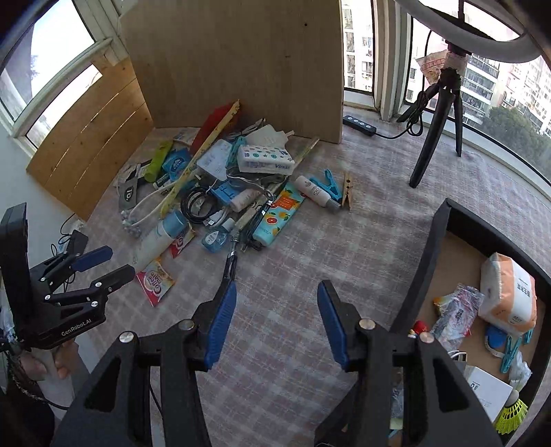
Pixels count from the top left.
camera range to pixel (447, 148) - 28.4 centimeters
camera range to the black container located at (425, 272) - 17.9 centimeters
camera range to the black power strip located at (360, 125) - 32.7 centimeters
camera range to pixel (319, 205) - 28.3 centimeters
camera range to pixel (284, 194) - 29.9 centimeters
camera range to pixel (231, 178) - 28.3 centimeters
